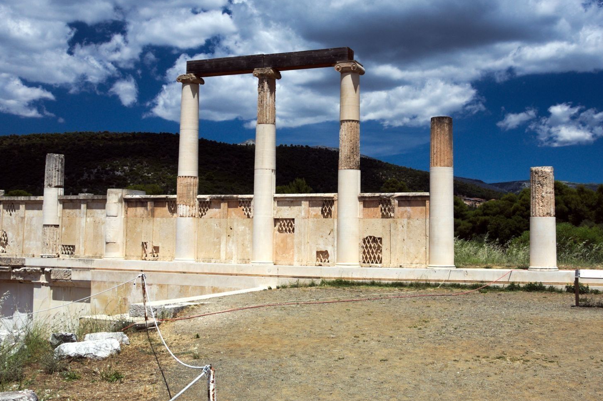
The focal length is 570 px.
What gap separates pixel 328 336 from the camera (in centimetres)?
891

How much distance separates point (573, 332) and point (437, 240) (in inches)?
235

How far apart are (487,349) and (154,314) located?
19.8ft

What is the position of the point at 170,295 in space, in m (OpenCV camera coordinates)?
(-3.76, 2.71, 16.78)

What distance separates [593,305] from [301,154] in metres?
48.2

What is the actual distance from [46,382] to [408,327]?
17.6ft

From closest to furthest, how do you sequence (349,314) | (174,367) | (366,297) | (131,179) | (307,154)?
(174,367) < (349,314) < (366,297) < (131,179) < (307,154)

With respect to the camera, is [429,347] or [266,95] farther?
[266,95]

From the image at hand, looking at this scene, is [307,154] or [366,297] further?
[307,154]

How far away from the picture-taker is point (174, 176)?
1788 inches

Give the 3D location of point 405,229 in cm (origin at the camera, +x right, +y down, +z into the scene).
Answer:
(285, 78, 1557)

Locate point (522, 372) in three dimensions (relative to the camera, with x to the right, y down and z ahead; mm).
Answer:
(2676, 2078, 6927)

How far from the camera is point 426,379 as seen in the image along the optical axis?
6.76 meters

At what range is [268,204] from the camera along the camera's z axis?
16571 millimetres

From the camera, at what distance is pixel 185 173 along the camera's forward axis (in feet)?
58.0

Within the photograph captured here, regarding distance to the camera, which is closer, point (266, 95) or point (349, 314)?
point (349, 314)

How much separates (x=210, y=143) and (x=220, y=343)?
168ft

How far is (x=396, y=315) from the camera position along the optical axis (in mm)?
10466

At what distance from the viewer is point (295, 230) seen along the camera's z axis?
16741 millimetres

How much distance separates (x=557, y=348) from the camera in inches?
312

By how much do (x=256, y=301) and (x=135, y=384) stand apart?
579cm

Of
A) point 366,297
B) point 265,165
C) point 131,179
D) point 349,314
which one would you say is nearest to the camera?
point 349,314

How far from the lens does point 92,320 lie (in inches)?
411
